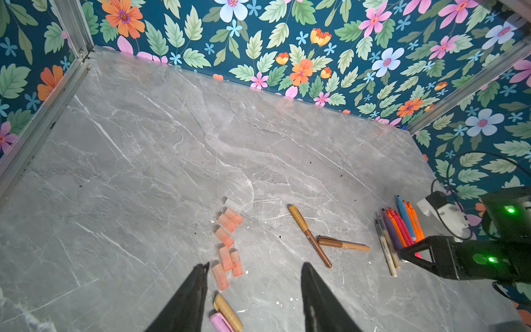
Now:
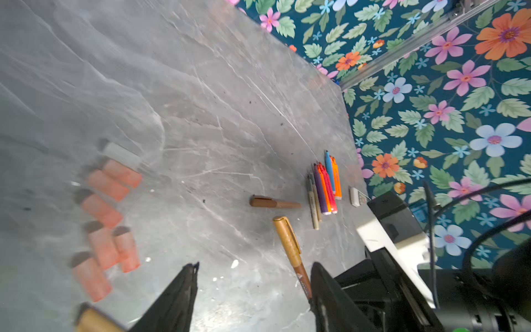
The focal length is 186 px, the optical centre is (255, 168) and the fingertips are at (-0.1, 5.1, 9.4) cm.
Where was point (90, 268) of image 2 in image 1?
[219, 268]
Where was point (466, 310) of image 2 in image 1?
out of view
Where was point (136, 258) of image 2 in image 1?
[240, 268]
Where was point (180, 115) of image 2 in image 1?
[262, 179]
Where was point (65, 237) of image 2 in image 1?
[208, 250]
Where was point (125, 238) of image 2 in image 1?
[235, 254]
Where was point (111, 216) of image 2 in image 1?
[228, 241]
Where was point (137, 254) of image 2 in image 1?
[241, 266]
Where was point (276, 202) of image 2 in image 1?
[342, 243]
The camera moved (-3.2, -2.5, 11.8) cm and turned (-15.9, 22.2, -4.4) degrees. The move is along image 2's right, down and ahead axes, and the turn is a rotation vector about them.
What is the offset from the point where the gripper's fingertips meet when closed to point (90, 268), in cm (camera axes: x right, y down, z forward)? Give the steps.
Same point in image 1: (219, 268)
Lens distortion: small, but non-square pixels can throw off triangulation
Depth ~ 17.2 cm
Right of the camera ~ -15.3 cm
Down from the camera ~ 8.7 cm
From the fingertips = (right, down, depth) - fingertips = (-15.3, 8.7, 17.2) - (-0.1, 5.1, 9.4) = (-15.2, 3.6, 7.8) cm
Is that point where the fingertips would close? no
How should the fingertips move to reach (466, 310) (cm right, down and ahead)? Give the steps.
Same point in image 1: out of view, so can't triangulate
Depth ~ 15.9 cm
Right of the camera ~ 18.2 cm
Down from the camera ~ 11.3 cm
From the fingertips = (right, down, depth) - fingertips = (18.2, 11.3, 15.9) - (-0.1, 5.1, 9.4) = (18.3, 6.2, 6.5) cm
Is that point where the fingertips would close? no
